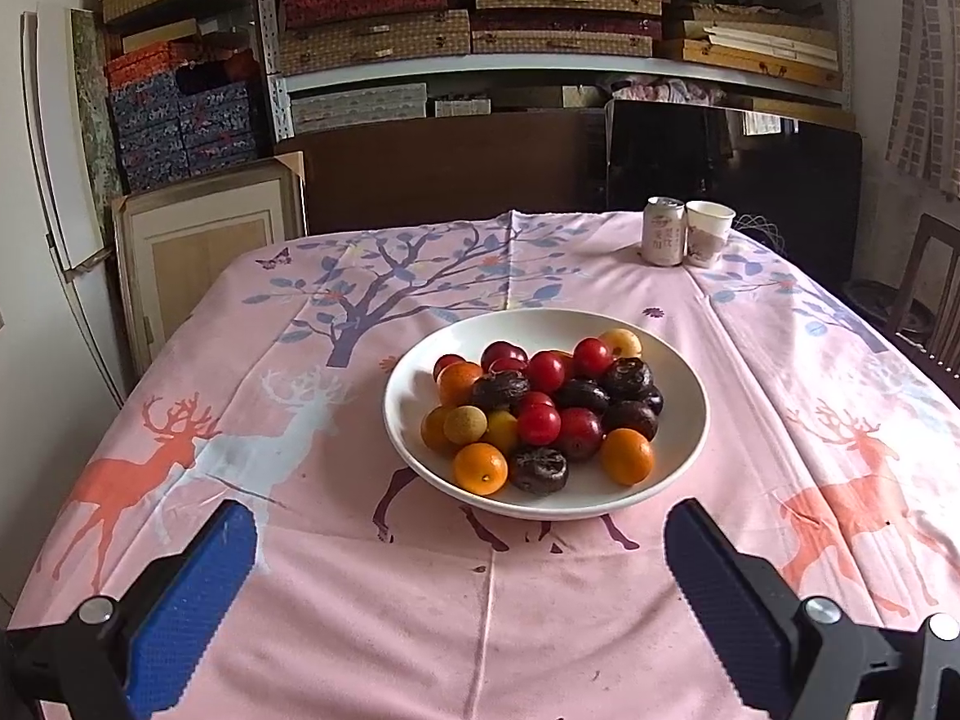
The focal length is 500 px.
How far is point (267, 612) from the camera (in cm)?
26.5
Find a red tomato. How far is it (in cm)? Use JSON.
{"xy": [536, 423], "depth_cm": 33.0}
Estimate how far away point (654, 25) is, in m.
1.199
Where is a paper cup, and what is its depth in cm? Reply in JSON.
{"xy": [708, 220], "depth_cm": 62.3}
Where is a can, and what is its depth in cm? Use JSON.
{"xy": [663, 217], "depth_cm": 63.9}
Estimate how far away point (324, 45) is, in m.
1.147
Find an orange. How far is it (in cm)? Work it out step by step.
Pixel: (477, 468)
Endpoints: (453, 469), (507, 469)
Span in the image = 507 - 453 = 54 px
True span ≈ 3.5 cm
Distance = focal length × true span / span in the image = 500 × 3.5 / 54 = 32.4 cm
